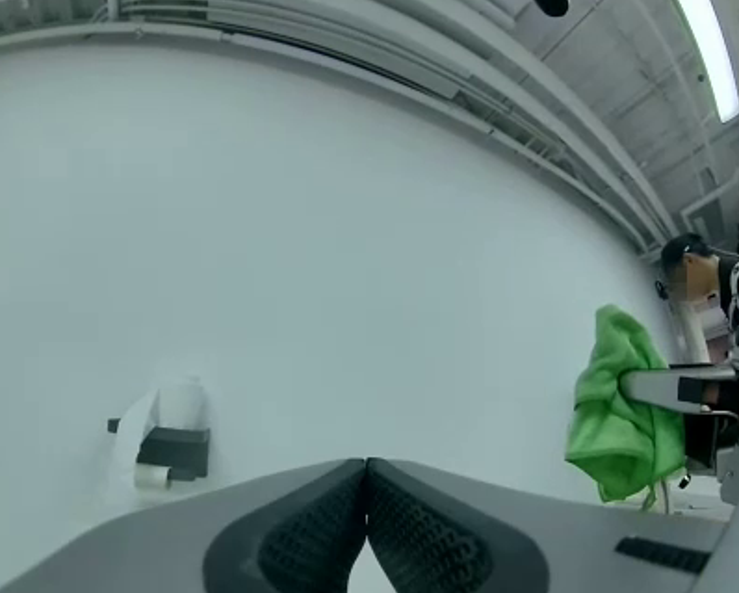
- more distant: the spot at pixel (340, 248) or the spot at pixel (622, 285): The spot at pixel (622, 285).
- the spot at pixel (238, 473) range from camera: 49.9cm.
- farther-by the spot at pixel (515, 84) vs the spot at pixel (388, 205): 22.8cm.
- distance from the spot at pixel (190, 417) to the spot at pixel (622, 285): 256.6cm.
